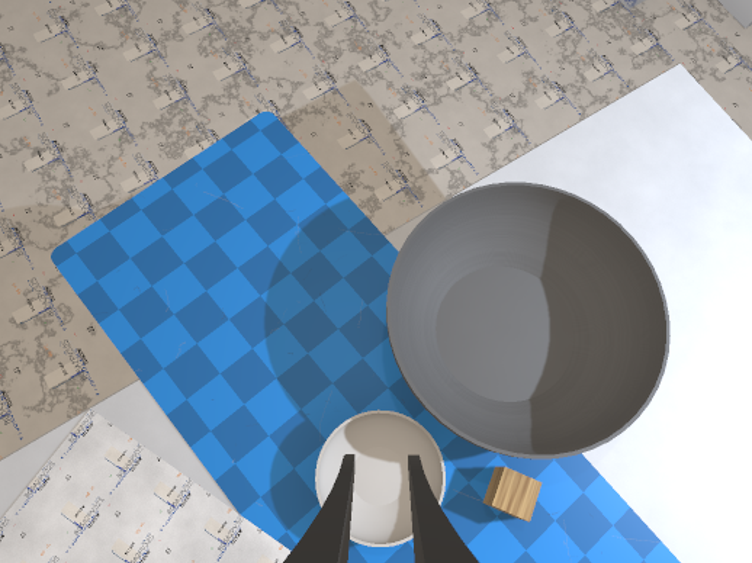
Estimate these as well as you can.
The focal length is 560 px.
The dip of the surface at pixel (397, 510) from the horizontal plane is 24 degrees.
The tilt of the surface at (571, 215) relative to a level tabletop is 75 degrees.
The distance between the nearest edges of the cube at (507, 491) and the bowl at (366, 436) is 3.9 centimeters.
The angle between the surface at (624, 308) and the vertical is 33 degrees.
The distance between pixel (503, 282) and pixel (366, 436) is 19.4 centimeters.
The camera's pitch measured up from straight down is 19 degrees.
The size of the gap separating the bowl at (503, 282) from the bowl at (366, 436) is 1.8 centimeters.
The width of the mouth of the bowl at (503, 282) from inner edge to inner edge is 22.5 centimeters.
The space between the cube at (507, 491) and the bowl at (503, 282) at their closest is 1.7 centimeters.
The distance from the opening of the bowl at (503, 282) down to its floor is 7.4 centimeters.
